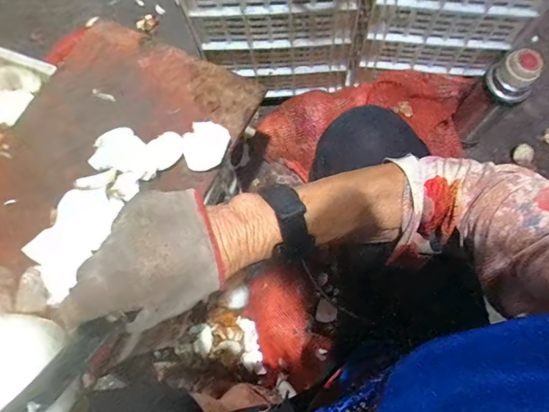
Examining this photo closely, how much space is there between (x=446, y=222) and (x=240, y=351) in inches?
21.40

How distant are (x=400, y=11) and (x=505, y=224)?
1.722 feet

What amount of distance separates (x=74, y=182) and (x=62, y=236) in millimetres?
80

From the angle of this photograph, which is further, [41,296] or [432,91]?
[432,91]

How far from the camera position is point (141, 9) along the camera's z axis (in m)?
1.010

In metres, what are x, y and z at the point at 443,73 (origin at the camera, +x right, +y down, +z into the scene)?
(0.358, -0.280, 0.767)

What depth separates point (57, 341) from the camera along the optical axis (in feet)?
0.828

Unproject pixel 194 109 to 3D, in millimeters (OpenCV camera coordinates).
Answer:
(-116, -142, 571)

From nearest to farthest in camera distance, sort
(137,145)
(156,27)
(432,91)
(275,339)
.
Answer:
(137,145) < (275,339) < (432,91) < (156,27)

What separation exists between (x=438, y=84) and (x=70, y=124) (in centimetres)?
69.4

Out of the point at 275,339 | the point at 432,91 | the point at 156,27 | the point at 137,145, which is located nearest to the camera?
the point at 137,145

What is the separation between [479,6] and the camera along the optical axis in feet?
1.988

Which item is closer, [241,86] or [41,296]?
[41,296]

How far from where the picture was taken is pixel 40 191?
1.801ft

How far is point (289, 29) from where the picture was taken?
670mm

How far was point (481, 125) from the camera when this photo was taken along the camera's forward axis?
0.770m

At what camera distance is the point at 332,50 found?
28.44 inches

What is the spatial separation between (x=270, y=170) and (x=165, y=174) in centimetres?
32.4

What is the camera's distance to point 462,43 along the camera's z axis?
0.687 metres

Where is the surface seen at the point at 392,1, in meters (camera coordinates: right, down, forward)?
(0.196, -0.339, 0.610)

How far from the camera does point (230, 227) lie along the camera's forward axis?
0.285 metres

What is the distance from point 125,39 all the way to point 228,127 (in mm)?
226

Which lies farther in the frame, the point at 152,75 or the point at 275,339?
the point at 275,339
